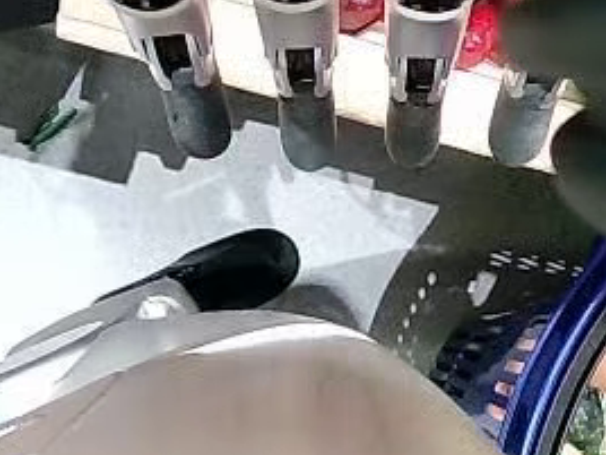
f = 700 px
distance from point x=349, y=290 to point x=109, y=121, in cm? Answer: 25.5 centimetres
Of point x=109, y=121 and point x=313, y=395, which lies nearer to the camera? Answer: point x=313, y=395
How much distance separates the camera from point x=349, y=290, in cm? Answer: 66.1 centimetres
I want to know how far point x=319, y=105 is from the camera. Report lengths in cm. Answer: 16.7 centimetres
Could you work out the distance between point x=14, y=173 and point x=292, y=288, in cm? Answer: 25.1 centimetres
Roughly how far is point x=313, y=395 from point x=532, y=118 in the actual scene, in cm? Answer: 7.4 centimetres
Please report the distance between the lens and point x=292, y=288. Report lengths in cm. Answer: 65.5 centimetres
